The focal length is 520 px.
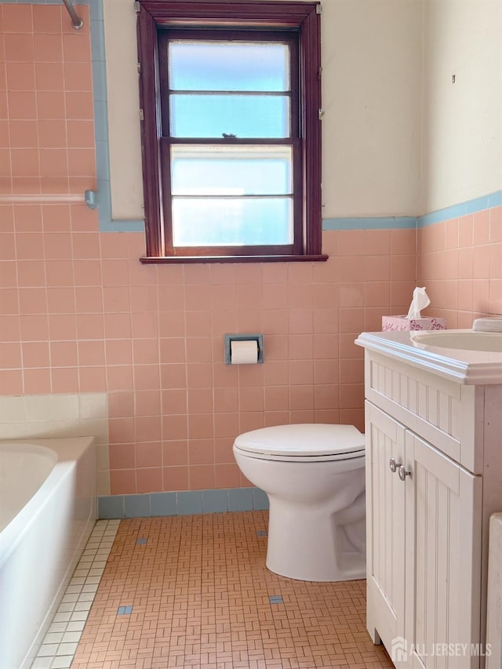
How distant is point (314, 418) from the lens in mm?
2348

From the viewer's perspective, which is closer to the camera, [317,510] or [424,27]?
[317,510]

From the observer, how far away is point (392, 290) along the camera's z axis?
2332 mm

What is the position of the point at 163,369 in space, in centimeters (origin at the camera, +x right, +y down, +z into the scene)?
(-38, 15, 227)

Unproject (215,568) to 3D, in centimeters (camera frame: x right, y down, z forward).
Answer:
(-13, 85, 190)

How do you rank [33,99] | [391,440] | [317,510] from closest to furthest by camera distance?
[391,440], [317,510], [33,99]

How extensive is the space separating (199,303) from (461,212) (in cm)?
110

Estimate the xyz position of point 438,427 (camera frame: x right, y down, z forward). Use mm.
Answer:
(360, 178, 1000)

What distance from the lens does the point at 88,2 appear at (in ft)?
6.93

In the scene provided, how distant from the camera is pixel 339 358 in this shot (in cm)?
233

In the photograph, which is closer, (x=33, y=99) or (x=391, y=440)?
(x=391, y=440)

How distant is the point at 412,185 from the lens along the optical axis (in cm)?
228

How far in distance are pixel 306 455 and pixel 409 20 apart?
1.86 meters

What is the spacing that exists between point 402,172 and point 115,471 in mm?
1824

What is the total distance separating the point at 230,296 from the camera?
89.1 inches

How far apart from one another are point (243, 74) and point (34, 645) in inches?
88.0

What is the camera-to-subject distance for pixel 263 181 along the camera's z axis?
233cm

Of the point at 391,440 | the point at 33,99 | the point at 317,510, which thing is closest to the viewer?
the point at 391,440

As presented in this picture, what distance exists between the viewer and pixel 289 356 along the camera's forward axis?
2.31 metres

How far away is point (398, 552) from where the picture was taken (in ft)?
4.00

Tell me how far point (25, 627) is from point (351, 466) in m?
1.04

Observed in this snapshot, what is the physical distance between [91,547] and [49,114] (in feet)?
5.78
